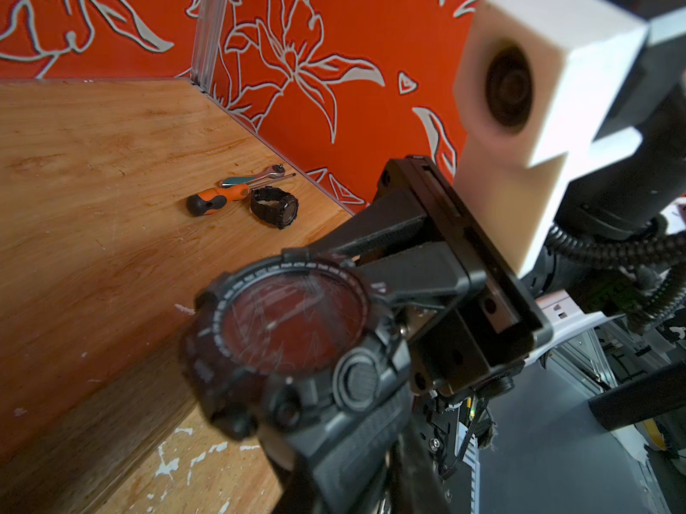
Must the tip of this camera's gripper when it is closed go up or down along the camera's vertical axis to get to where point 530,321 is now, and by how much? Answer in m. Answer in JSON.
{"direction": "up", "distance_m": 0.025}

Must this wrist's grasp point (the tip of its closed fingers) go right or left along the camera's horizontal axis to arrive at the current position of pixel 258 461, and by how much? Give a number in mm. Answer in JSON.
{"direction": "left", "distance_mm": 87}

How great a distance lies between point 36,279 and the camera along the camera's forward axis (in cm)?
30.4

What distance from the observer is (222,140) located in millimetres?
593

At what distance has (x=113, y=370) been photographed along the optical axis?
0.286m

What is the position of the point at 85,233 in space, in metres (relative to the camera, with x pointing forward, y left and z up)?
(0.354, 0.297, 0.026)

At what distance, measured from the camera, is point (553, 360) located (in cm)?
66.4

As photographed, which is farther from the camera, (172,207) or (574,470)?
(574,470)

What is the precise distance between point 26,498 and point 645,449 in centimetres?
98.3

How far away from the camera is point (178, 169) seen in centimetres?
48.7

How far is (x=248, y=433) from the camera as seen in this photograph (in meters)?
0.068

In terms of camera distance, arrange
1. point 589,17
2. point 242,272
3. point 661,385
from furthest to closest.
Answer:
point 661,385, point 242,272, point 589,17

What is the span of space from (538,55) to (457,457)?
1.470 feet

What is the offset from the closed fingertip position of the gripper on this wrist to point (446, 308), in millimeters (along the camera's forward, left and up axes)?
(16, -35, 29)

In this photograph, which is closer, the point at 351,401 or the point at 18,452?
the point at 351,401

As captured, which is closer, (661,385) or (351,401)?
(351,401)

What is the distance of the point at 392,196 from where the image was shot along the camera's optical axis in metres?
0.131

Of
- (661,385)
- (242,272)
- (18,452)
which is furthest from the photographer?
(661,385)

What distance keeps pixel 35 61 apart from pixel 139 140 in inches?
7.25

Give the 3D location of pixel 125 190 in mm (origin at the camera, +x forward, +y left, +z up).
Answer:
(415, 298, 87)

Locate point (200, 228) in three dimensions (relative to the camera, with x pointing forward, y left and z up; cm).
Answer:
(43.3, 20.5, 4.0)

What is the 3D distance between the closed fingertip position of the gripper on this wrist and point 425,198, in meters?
0.085

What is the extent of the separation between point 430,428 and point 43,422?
1.296 ft

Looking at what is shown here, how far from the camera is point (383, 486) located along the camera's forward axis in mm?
63

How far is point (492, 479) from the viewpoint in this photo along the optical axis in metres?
0.391

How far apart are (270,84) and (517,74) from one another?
2.426 ft

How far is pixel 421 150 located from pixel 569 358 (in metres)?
0.620
